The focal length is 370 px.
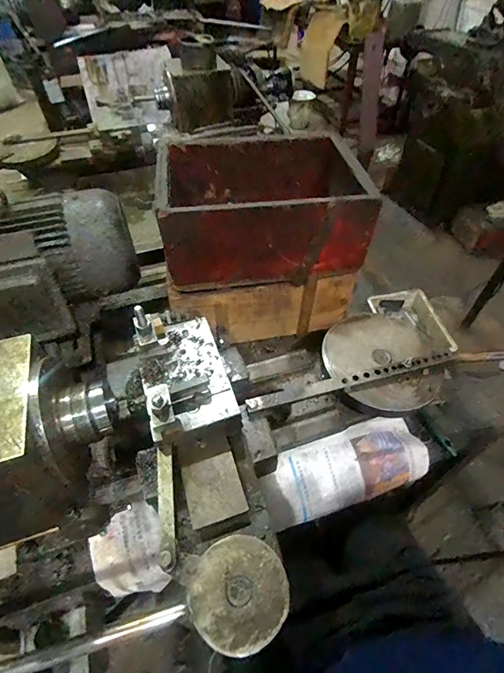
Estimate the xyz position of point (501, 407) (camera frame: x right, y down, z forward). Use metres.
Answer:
(1.061, 0.302, 1.567)

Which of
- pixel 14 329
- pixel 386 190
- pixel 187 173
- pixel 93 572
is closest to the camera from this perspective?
pixel 93 572

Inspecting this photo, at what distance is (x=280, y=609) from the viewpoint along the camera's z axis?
1.196 ft

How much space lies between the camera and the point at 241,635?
0.356 meters

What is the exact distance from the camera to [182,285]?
647 millimetres

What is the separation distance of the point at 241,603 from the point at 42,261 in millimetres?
544

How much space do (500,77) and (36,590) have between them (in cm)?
246.9

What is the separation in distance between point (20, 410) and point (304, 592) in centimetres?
46.4

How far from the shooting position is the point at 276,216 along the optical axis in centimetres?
56.3

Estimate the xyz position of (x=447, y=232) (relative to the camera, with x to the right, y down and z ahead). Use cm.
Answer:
(120.9, -64.3, 228.5)

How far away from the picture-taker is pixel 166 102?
1145mm

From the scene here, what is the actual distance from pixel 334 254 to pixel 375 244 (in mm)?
1834

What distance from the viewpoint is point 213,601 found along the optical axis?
1.228ft

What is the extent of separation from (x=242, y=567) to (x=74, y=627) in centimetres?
33.8

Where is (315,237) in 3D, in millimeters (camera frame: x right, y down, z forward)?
(104, -161, 604)

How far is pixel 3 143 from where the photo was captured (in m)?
1.118

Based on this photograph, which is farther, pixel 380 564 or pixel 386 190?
pixel 386 190

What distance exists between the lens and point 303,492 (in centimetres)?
58.4

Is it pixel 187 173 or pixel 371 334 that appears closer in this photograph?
pixel 371 334

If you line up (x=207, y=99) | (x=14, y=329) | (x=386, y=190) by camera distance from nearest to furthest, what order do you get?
1. (x=14, y=329)
2. (x=207, y=99)
3. (x=386, y=190)

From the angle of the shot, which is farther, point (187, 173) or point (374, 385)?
point (187, 173)

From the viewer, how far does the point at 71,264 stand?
0.627 metres

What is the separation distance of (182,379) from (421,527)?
3.464ft
